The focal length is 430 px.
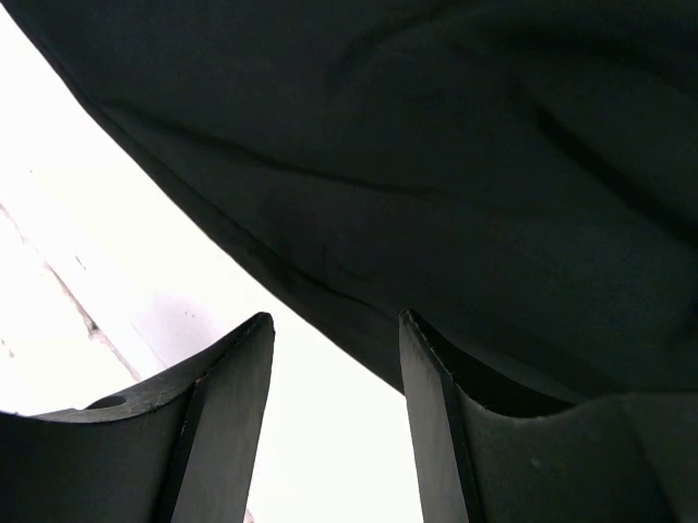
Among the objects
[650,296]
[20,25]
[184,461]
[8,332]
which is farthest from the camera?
[8,332]

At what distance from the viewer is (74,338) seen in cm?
24.8

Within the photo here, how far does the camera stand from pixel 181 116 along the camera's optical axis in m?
0.219

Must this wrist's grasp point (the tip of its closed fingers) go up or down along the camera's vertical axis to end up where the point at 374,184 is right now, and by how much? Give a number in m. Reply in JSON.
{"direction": "up", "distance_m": 0.058}

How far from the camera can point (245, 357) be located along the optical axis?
108 mm

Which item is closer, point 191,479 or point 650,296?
point 191,479

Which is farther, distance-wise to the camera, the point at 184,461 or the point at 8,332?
the point at 8,332

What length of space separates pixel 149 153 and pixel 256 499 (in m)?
0.202

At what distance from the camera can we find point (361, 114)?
207 millimetres

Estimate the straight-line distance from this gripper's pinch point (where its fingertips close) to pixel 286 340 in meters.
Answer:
0.090

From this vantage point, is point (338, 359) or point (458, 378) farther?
point (338, 359)

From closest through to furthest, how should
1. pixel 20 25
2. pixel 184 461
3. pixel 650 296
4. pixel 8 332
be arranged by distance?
pixel 184 461 → pixel 650 296 → pixel 20 25 → pixel 8 332

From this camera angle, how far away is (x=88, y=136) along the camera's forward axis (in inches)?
9.10

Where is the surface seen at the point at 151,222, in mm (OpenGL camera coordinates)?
(-109, 23, -233)

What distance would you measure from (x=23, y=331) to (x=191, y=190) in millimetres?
138

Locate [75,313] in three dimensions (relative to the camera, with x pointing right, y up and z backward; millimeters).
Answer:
(-159, -28, -246)

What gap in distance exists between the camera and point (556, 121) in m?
0.193

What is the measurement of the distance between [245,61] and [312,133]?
49 mm

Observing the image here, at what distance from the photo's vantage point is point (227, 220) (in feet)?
0.735

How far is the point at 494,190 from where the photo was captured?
0.203 metres

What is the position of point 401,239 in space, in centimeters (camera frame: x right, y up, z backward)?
(2.5, 1.3, -21.3)

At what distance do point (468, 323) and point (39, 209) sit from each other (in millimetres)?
243

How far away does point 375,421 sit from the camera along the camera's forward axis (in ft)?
0.756

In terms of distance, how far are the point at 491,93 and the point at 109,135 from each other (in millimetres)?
196

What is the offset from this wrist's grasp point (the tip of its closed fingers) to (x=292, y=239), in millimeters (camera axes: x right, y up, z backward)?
(-25, 32, -72)

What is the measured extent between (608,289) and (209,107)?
0.214 m

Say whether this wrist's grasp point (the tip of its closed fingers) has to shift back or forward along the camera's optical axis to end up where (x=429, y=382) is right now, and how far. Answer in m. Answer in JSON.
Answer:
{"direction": "back", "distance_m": 0.058}
